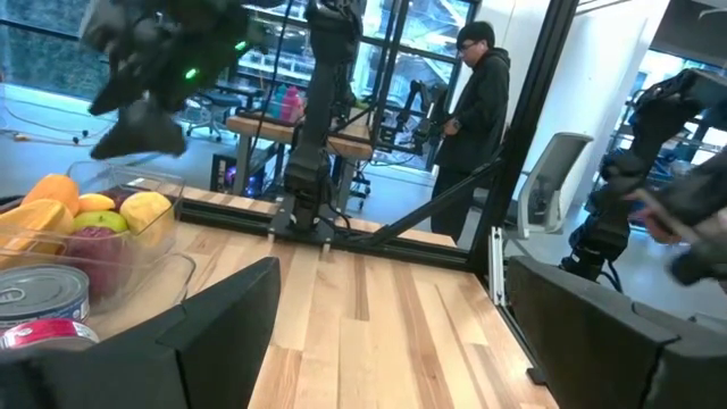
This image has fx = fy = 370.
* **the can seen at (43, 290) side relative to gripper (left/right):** Left.
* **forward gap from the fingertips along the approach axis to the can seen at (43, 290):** 19.4 centimetres.
